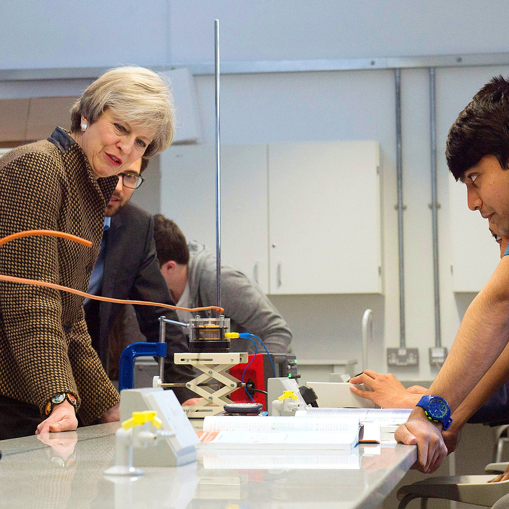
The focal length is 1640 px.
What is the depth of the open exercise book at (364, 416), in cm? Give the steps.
Endpoints: (295, 415), (409, 416)
True size ≈ 18.7 cm
Size in the image = √((409 - 295)² + (416 - 415)²) = 114 px
Distance = focal length × true size / size in the image = 1640 × 18.7 / 114 = 269.0 cm
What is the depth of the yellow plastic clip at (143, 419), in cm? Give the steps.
Endpoints: (122, 422), (161, 422)
True size ≈ 5.3 cm
Size in the image = 161 - 122 = 39 px
Distance = focal length × true size / size in the image = 1640 × 5.3 / 39 = 222.9 cm
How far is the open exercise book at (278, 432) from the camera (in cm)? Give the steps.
Endpoints: (198, 432), (359, 433)
True size ≈ 23.9 cm
Size in the image = √((359 - 198)² + (433 - 432)²) = 161 px
Distance = focal length × true size / size in the image = 1640 × 23.9 / 161 = 243.5 cm
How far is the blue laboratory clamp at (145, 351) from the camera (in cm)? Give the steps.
Endpoints: (118, 389), (165, 342)
True size ≈ 11.8 cm
Size in the image = √((165 - 118)² + (389 - 342)²) = 66 px
Distance = focal length × true size / size in the image = 1640 × 11.8 / 66 = 293.2 cm
